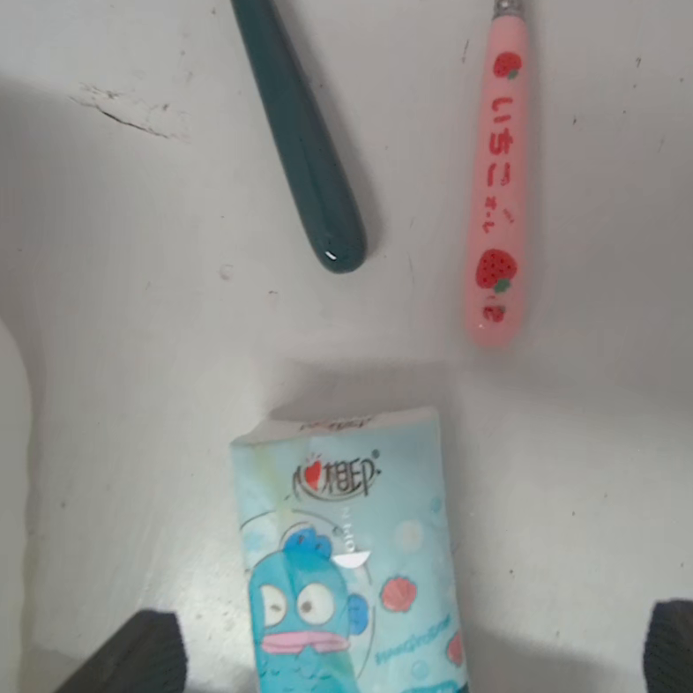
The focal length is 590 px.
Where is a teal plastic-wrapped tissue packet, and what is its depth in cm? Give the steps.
Pixel: (347, 587)
Opposite edges: (248, 591), (453, 568)
Size in the image = √((453 - 248)² + (591 - 568)²) = 206 px
Real size ≈ 5.1 cm
Distance = focal length · real size / size in the image = 590 · 5.1 / 206 = 14.6 cm
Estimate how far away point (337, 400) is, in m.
0.172
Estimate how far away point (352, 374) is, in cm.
17.1
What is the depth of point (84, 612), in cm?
17.7
